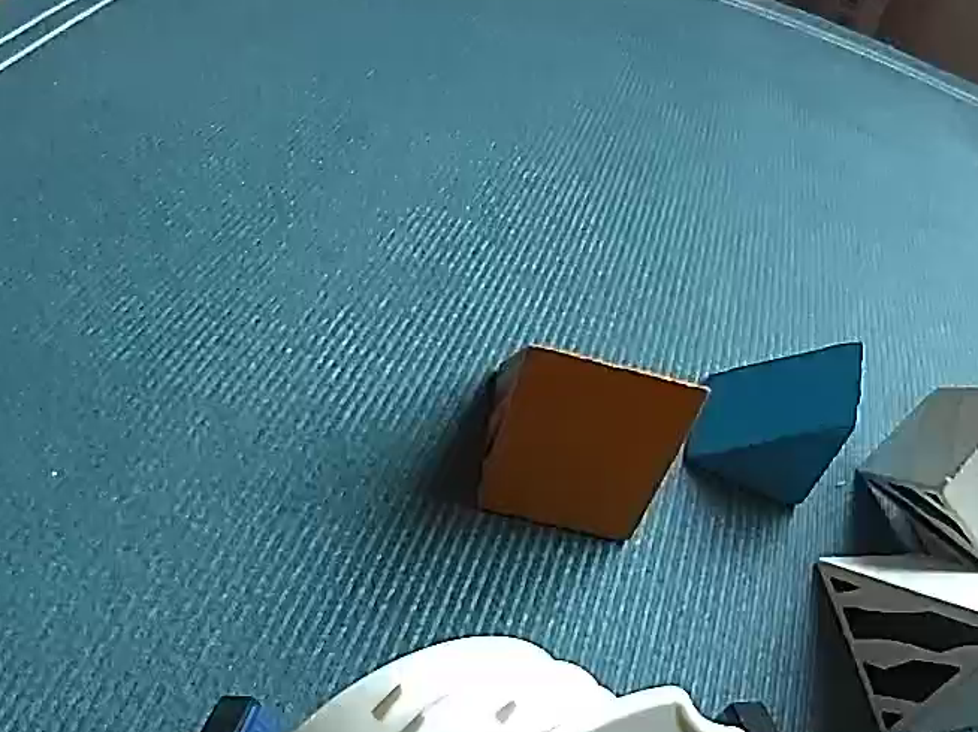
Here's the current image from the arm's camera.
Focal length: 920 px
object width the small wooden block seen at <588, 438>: 3cm
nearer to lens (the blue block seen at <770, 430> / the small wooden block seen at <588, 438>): The small wooden block
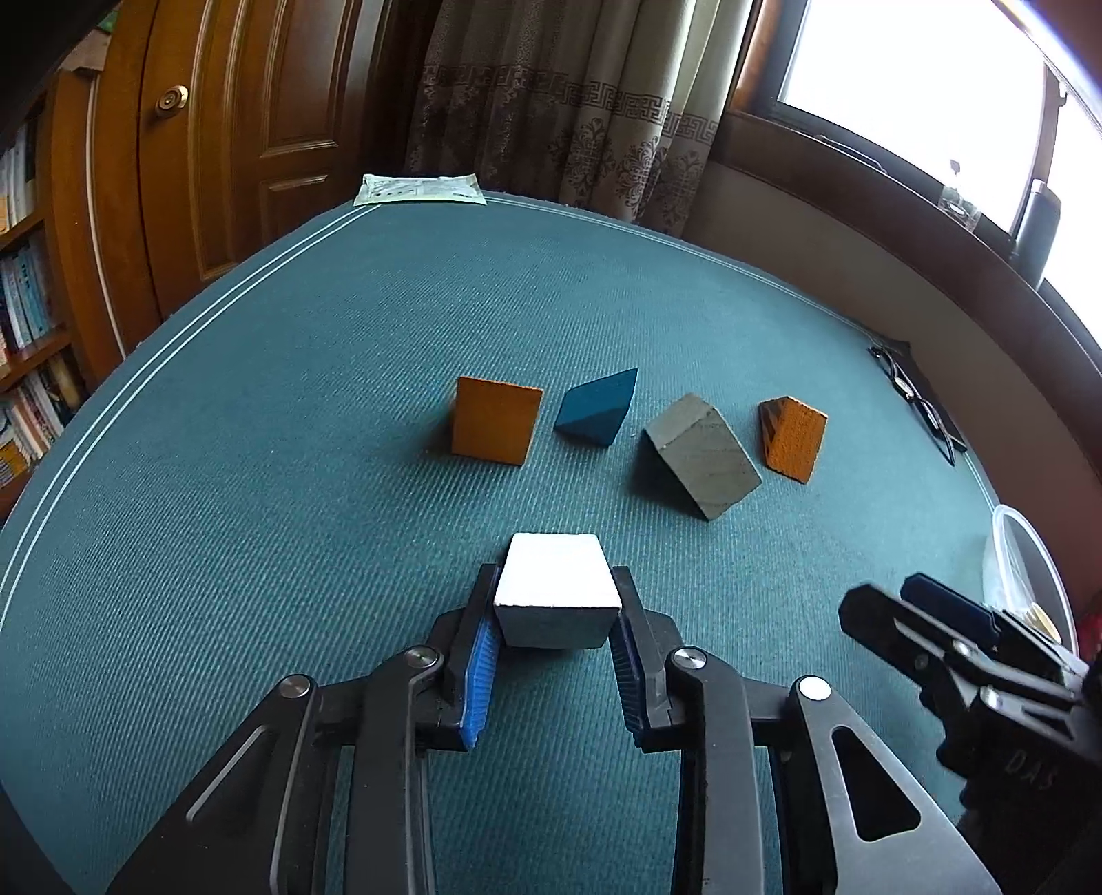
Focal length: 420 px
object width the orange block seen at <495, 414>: 3cm
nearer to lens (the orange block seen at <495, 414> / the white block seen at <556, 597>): The white block
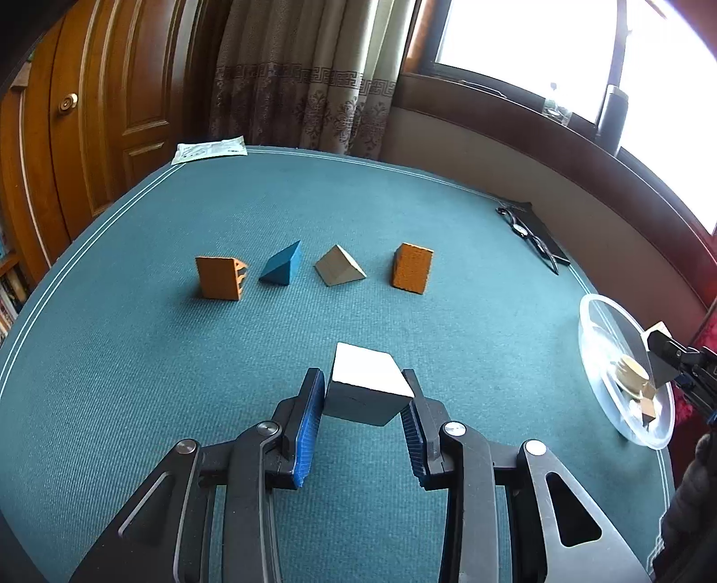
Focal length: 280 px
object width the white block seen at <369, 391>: 3cm
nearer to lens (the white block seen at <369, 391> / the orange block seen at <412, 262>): The white block
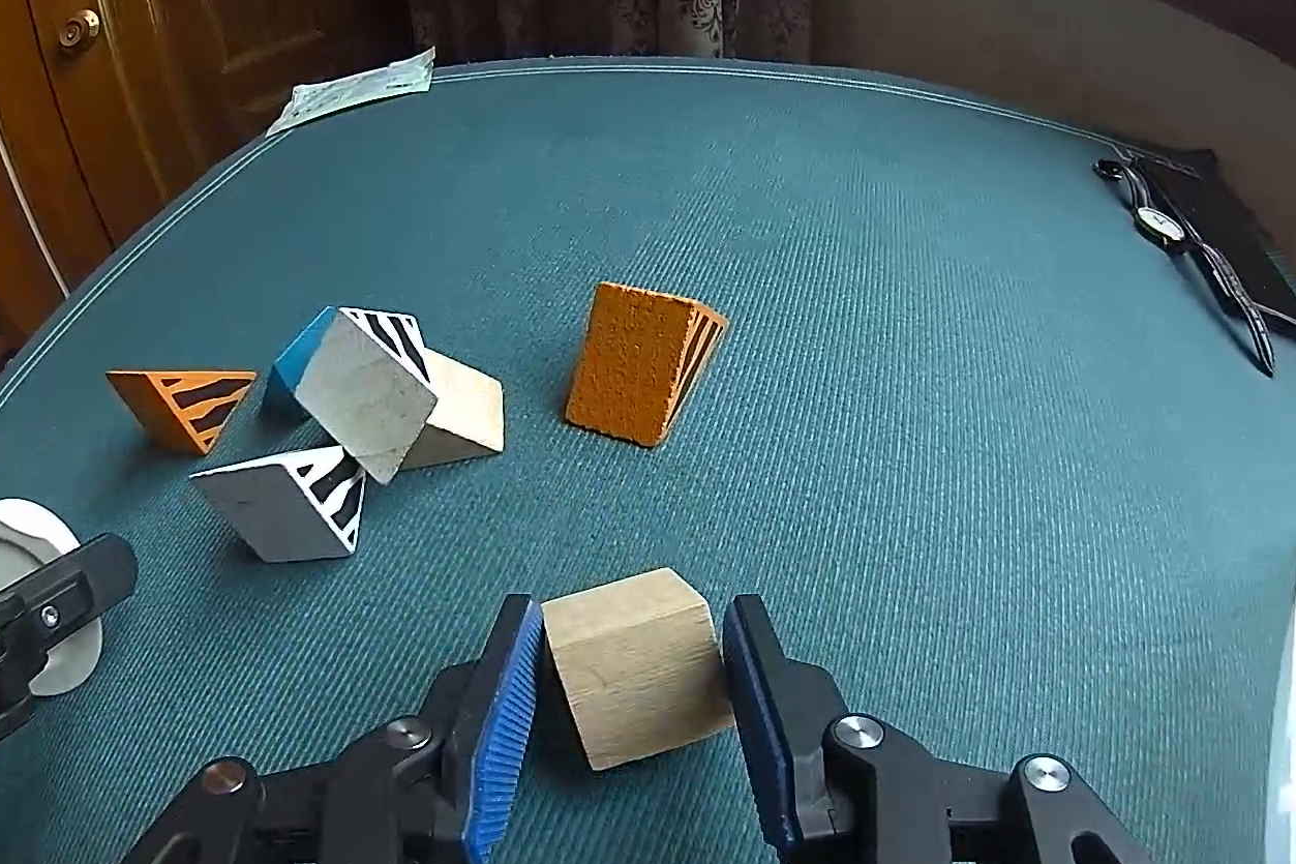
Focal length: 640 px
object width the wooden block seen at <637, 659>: 3cm
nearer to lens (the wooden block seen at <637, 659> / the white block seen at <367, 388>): The wooden block
